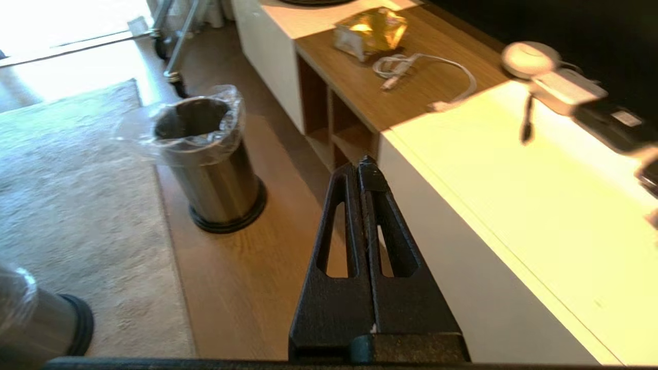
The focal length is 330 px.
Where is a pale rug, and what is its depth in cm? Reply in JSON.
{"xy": [85, 232], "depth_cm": 93.9}
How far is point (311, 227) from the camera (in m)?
0.929
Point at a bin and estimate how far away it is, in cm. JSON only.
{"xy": [47, 319], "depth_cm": 66.4}
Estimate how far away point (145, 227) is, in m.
0.941
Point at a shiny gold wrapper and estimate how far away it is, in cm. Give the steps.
Position in the image: (368, 32)
Edges: (336, 47), (406, 19)
Apparent span = √((406 − 336)² + (47 − 19)²) = 75 px
Real span ≈ 15.8 cm
Distance from the camera = focal length × real span / apparent span = 330 × 15.8 / 75 = 69.5 cm
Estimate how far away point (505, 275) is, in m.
0.415
